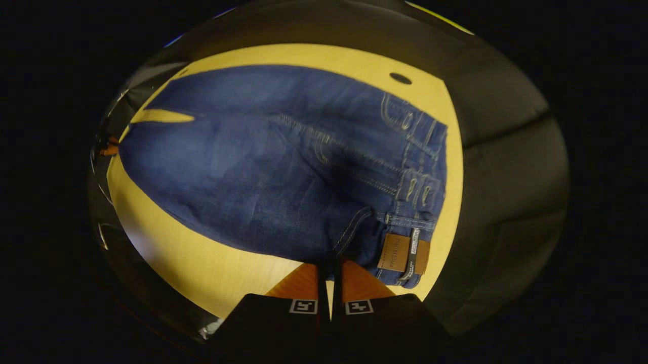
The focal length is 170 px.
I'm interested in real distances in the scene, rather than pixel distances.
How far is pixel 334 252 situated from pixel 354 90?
0.848 feet

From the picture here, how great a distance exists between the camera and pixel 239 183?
0.17 metres

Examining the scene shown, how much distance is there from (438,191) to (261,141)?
0.23 metres

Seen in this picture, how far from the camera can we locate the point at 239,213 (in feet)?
0.50

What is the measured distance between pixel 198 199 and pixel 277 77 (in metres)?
0.24

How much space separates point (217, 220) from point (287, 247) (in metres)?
0.09

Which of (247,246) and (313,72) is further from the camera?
(313,72)

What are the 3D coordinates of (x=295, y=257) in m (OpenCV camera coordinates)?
(-0.029, 0.079, 0.144)

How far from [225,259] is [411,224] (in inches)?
8.57

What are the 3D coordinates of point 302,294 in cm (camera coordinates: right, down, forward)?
(-1.4, 7.4, 7.6)

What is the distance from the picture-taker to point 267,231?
5.94 inches

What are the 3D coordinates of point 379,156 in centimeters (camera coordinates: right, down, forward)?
(6.3, -3.9, 17.7)

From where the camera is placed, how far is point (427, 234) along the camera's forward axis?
0.489 ft

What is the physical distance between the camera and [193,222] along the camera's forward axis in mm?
142

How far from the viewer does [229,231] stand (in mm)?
147

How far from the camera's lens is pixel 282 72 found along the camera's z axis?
20.8 centimetres

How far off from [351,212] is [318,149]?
0.279 ft

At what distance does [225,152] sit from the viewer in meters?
0.17

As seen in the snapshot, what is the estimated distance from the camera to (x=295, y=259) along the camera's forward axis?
144 mm

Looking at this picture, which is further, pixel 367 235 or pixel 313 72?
pixel 313 72
